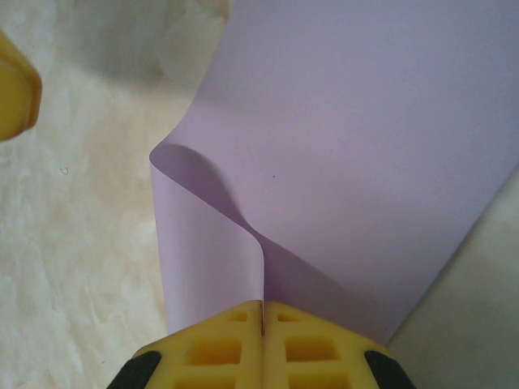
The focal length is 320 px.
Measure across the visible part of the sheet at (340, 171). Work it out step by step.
Actual span ≈ 11.2 cm
Edges: (151, 171), (511, 171)
Span in pixels = 511 − 151 = 360 px
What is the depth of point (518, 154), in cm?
6.9
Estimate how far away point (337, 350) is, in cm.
6.6
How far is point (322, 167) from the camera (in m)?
0.092
